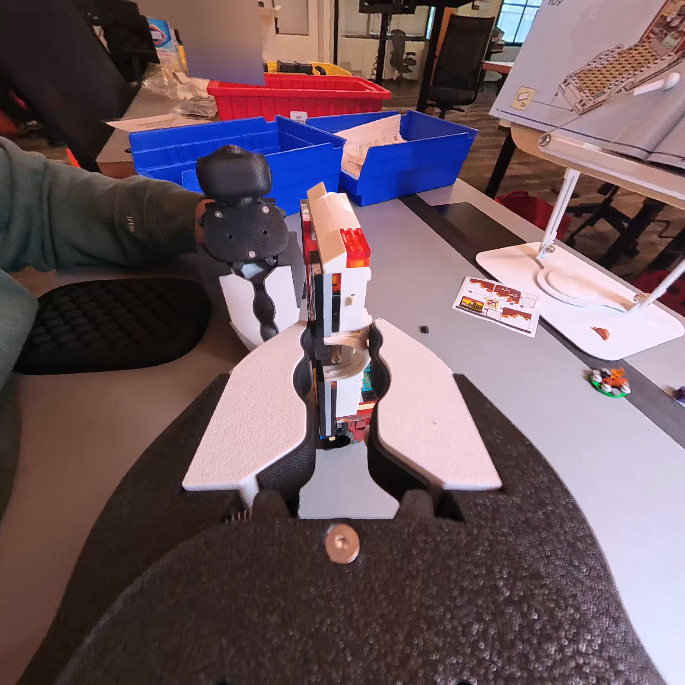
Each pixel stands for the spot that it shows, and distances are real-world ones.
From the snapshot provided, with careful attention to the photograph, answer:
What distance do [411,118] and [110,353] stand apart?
2.569 ft

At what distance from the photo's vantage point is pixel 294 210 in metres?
0.511

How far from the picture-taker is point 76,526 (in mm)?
193

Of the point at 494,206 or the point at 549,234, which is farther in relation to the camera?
the point at 494,206

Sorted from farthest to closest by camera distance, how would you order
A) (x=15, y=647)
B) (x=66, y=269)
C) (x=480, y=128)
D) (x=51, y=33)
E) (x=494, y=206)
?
(x=480, y=128)
(x=51, y=33)
(x=494, y=206)
(x=66, y=269)
(x=15, y=647)

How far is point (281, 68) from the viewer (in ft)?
2.717

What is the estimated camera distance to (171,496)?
60mm

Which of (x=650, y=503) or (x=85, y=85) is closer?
(x=650, y=503)

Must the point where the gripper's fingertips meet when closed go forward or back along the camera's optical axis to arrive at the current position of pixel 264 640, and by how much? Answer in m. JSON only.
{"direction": "back", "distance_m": 0.105}

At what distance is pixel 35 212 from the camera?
12.34 inches

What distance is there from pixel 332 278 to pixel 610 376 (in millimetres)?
338

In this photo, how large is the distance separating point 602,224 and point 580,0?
2.672 meters

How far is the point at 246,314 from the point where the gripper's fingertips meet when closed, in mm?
148

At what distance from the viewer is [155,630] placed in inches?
1.59

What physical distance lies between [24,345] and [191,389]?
0.161 meters

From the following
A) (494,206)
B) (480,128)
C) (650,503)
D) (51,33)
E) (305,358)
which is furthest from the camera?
(480,128)

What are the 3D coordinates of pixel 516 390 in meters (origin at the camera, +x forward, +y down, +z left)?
(0.283, 0.047, -0.172)

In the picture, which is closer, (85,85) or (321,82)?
(321,82)

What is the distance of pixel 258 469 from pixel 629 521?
0.290 m

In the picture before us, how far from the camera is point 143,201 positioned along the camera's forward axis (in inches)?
12.53

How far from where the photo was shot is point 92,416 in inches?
9.65

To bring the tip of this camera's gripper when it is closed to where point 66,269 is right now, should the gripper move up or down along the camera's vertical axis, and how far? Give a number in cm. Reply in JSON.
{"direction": "up", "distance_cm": 8.6}

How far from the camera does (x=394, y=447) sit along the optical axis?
71 millimetres

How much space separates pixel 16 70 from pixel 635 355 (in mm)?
1382

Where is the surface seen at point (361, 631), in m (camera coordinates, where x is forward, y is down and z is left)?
(0.040, 0.041, -0.003)

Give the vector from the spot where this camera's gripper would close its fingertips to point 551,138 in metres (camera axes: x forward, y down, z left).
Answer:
(0.166, -0.212, -0.226)

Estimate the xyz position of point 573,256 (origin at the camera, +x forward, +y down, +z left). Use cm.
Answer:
(45.5, -13.6, -36.6)
